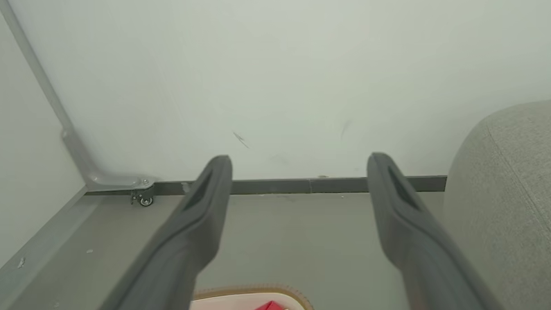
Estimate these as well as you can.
> How much distance separates the camera from the spot at pixel (502,16)? Use a full sentence.
The depth of the spot at pixel (502,16) is 641 millimetres.
> How much distance separates the camera from the spot at pixel (165,283)? Use a full sentence.
The depth of the spot at pixel (165,283) is 70 millimetres.
> How much distance separates the camera from the spot at pixel (281,256)? Use a full sentence.
The depth of the spot at pixel (281,256) is 798 millimetres.
